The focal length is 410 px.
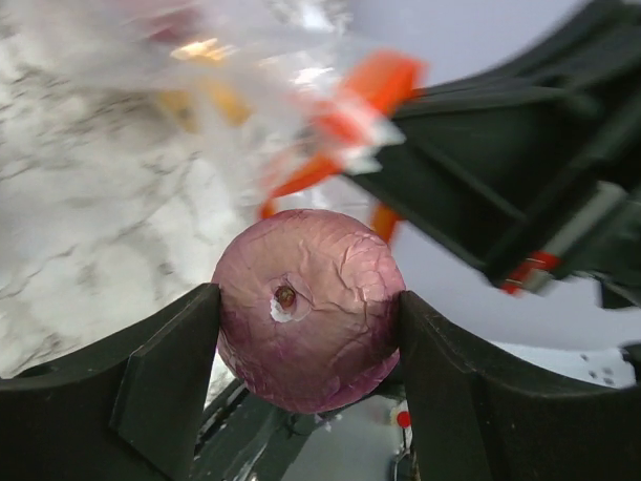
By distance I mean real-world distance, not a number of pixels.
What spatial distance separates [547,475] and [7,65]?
0.858ft

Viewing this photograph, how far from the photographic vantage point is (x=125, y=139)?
10.35 inches

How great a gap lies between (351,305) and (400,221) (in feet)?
0.141

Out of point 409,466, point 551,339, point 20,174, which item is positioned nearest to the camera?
point 20,174

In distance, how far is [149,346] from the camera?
9.0cm

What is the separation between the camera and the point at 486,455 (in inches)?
2.49

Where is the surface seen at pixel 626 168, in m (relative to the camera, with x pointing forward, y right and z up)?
(0.133, 0.101, 0.024)

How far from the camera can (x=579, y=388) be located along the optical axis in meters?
0.064

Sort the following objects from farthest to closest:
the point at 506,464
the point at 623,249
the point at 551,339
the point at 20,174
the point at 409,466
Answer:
the point at 409,466, the point at 551,339, the point at 20,174, the point at 623,249, the point at 506,464

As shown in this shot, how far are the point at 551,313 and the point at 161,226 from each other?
0.687 meters

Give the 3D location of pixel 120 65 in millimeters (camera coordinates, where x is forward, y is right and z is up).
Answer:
(259, -126, 110)

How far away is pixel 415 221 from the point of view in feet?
0.486

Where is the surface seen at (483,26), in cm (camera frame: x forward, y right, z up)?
(61.8, 24.5, 32.2)

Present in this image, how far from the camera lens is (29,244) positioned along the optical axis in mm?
208

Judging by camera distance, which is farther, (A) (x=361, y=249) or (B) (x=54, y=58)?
(B) (x=54, y=58)

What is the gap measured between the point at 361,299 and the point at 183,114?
241mm

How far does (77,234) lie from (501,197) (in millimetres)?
221

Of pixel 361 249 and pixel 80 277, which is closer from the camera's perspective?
pixel 361 249

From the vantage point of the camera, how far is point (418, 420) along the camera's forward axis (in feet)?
0.356

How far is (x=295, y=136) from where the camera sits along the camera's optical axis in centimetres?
13.8

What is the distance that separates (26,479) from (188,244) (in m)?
0.266

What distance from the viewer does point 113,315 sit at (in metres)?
0.253

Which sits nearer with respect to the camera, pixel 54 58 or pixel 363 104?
pixel 363 104
